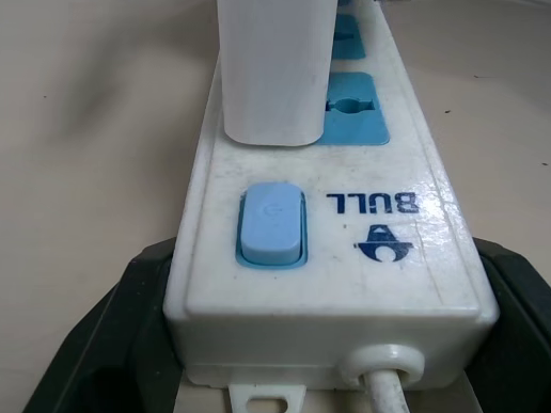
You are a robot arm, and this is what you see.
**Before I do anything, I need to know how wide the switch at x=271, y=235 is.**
~1.1 cm

